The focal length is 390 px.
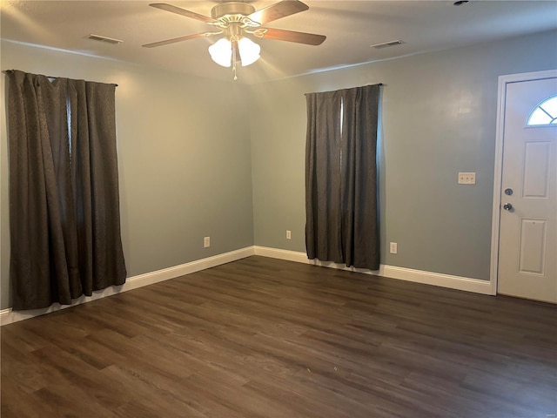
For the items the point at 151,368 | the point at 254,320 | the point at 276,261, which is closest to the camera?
the point at 151,368

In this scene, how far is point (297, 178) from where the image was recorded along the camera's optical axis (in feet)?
17.1

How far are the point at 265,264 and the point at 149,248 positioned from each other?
5.13 ft

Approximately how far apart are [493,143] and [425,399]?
261 cm

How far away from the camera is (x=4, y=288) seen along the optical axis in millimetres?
3367

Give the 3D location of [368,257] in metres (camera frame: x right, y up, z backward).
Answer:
(1.06, -0.57, -4.56)

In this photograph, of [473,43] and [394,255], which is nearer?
[473,43]

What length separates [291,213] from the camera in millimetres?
5336

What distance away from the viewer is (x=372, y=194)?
4.42 m

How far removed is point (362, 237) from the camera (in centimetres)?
457

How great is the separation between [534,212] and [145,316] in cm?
371

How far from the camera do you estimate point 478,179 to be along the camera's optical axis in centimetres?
386

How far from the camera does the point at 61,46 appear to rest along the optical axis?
3477mm

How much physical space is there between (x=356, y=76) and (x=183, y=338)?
3382 mm

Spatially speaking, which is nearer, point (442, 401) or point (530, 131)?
point (442, 401)

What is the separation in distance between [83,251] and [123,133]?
49.9 inches

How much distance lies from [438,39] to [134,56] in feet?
9.52

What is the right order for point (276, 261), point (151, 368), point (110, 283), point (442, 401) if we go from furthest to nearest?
1. point (276, 261)
2. point (110, 283)
3. point (151, 368)
4. point (442, 401)

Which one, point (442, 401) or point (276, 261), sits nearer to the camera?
point (442, 401)

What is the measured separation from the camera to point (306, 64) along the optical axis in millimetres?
4344

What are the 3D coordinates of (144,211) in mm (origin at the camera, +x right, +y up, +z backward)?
(-1497, -24, -4352)

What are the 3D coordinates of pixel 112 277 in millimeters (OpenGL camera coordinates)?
(-1722, -710, -4035)

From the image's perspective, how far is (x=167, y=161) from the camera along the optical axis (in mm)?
4531
